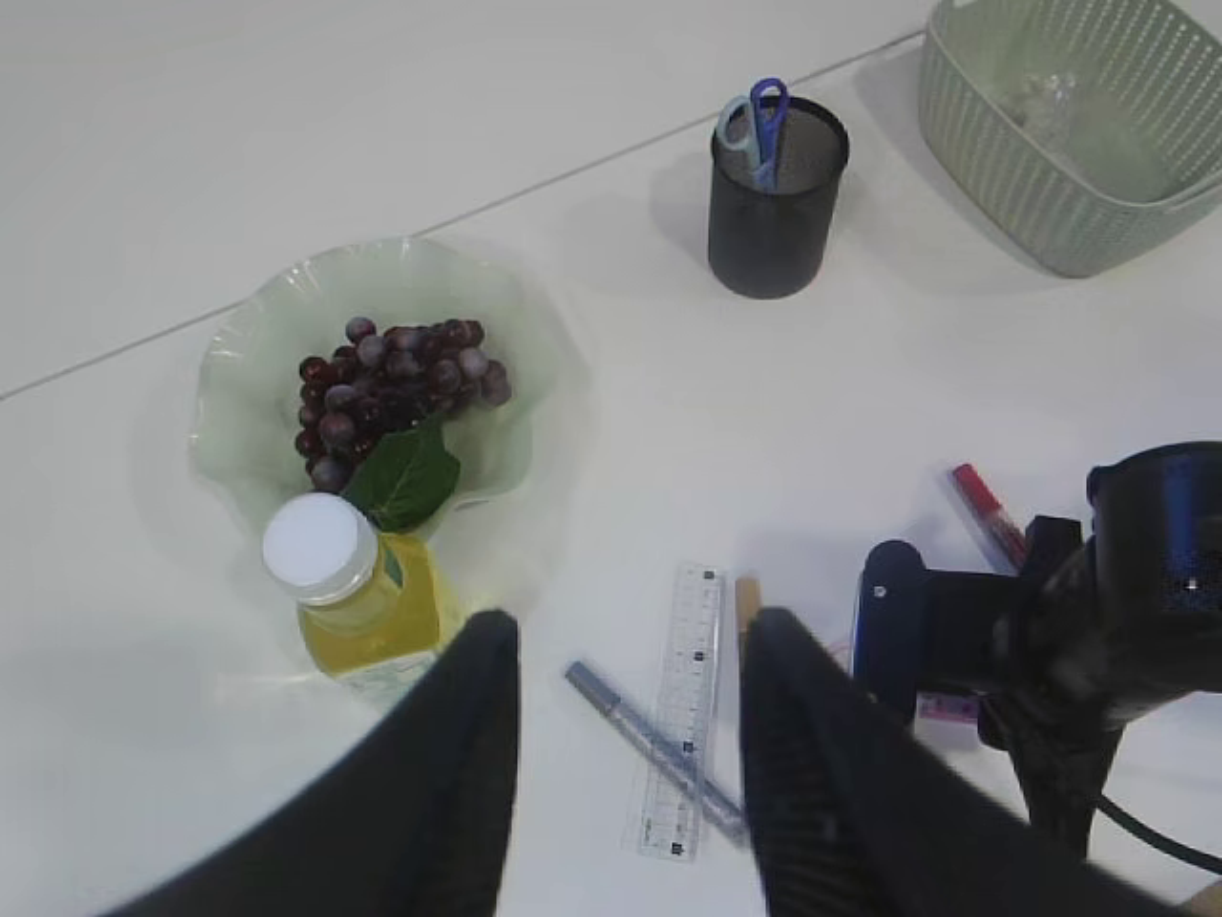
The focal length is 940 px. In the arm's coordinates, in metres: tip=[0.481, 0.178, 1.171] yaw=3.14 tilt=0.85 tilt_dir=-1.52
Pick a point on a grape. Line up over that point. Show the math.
Grape: pixel (394, 367)
Going straight down, the gripper lands at: (663, 858)
Gap right in the image ≈ -0.149 m
Gap up in the image ≈ 0.250 m
Image right, in the arm's axes = (cos(yaw), sin(yaw)) = (cos(3.14), sin(3.14)) = (-1.000, 0.002)
Image up, in the arm's axes = (-sin(yaw), cos(yaw)) = (-0.002, -1.000)
Move = gap right × image right + gap up × image up = -0.149 × (-1.000, 0.002) + 0.250 × (-0.002, -1.000) = (0.148, -0.250) m
New position = tip + move = (0.481, 0.178) + (0.148, -0.250) = (0.629, -0.072) m
Distance to move = √(0.148² + (-0.250)²) = 0.291 m
Lined up before moving (within 0.02 m)? 0.291 ≥ 0.02, so no
